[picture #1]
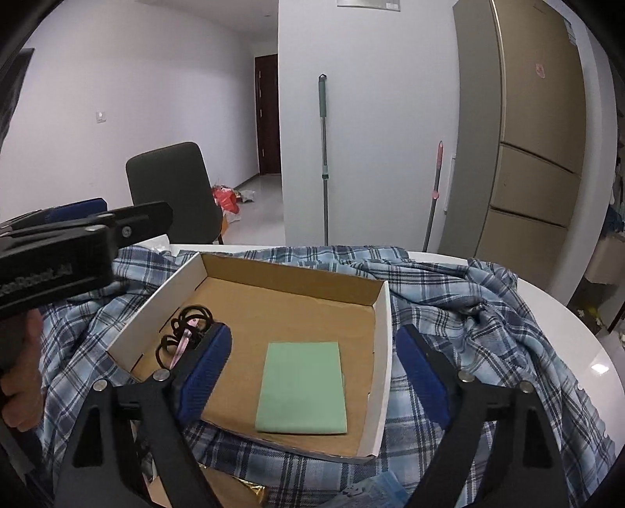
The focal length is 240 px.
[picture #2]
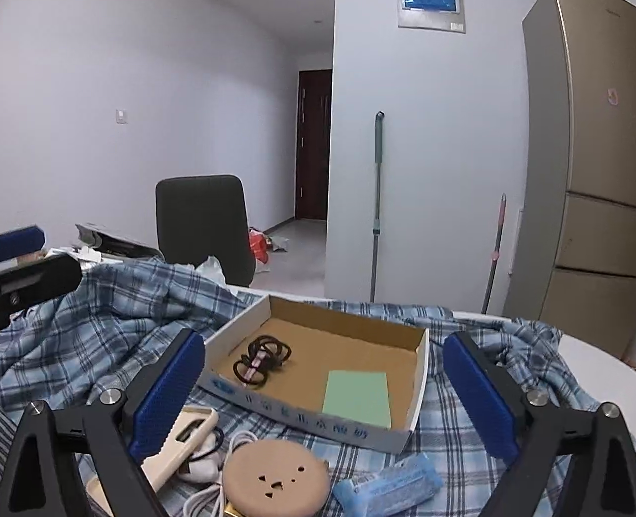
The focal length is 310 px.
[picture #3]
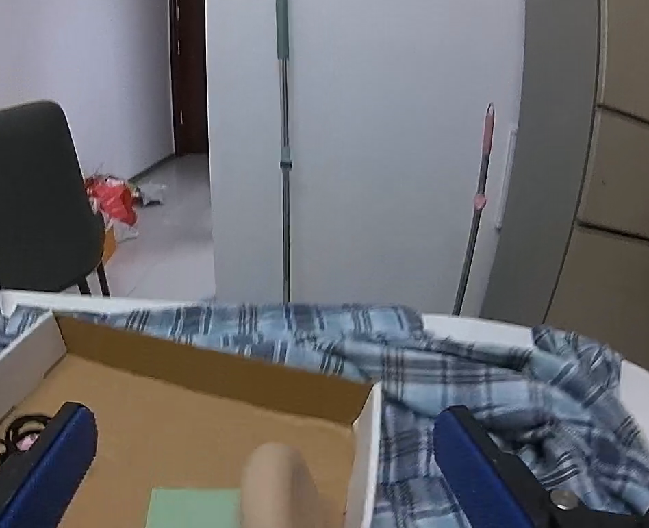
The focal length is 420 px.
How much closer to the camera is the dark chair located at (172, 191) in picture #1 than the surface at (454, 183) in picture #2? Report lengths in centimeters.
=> 41.4 cm
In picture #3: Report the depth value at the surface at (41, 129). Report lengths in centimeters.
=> Roughly 77.3 cm
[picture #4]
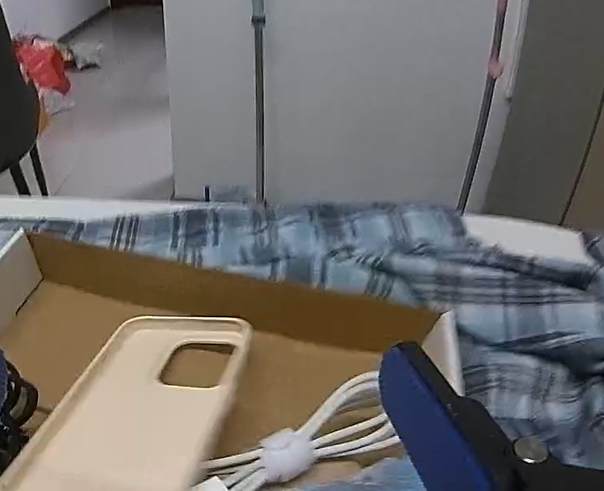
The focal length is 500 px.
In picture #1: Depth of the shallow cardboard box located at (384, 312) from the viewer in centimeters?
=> Roughly 22.1 cm
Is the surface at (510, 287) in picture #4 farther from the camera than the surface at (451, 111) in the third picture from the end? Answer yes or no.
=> No
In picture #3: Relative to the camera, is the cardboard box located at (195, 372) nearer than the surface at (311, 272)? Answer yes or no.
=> Yes
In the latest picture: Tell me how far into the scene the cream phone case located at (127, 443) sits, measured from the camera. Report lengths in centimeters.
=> Roughly 18.1 cm
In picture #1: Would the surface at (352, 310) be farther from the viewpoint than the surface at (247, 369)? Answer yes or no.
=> Yes
